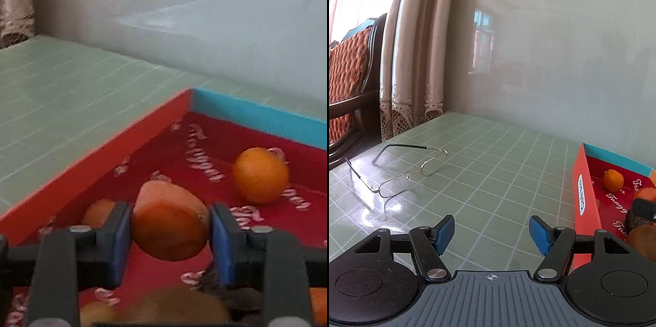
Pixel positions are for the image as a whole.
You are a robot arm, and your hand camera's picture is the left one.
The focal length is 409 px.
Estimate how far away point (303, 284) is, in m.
0.070
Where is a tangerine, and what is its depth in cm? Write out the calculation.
Position in the image: (261, 175)
Opposite edges: (232, 176), (290, 176)
Size in the image = 290 - 232 = 58 px
Physical size: about 4.0 cm
Depth = focal length * physical size / size in the image = 409 * 4.0 / 58 = 28.2 cm
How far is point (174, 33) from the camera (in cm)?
55.0
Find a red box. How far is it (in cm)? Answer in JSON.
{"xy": [93, 168], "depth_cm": 22.6}
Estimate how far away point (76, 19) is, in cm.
64.6
